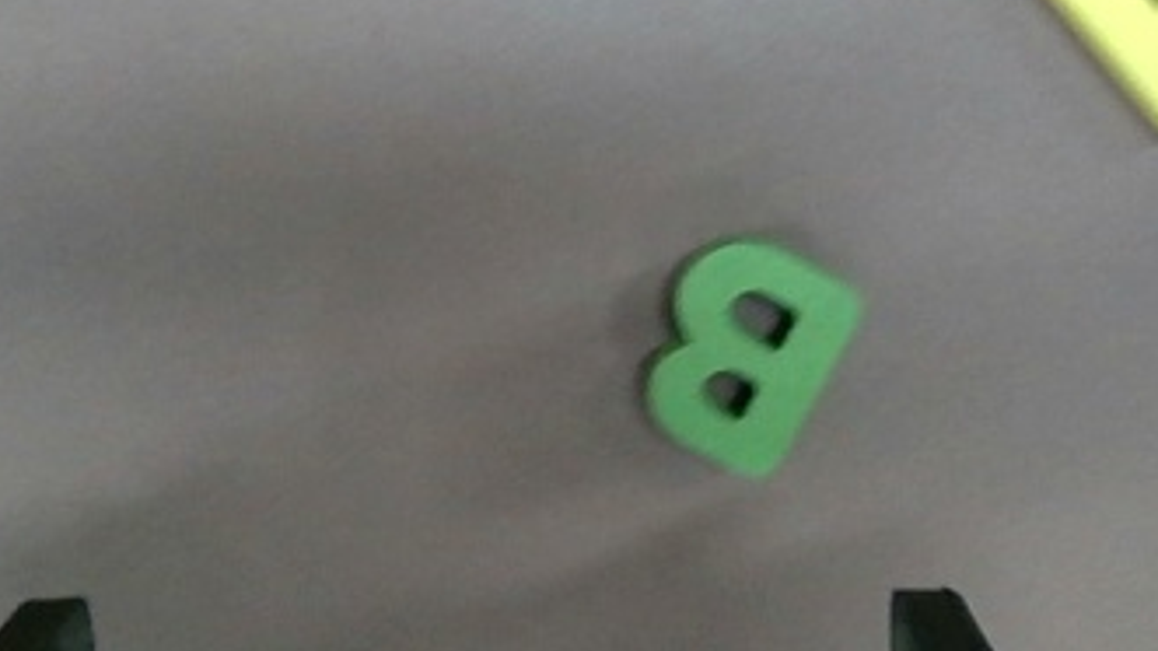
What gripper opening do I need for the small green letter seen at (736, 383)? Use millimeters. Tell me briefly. The physical width of the small green letter seen at (736, 383) comes out to 24 mm.
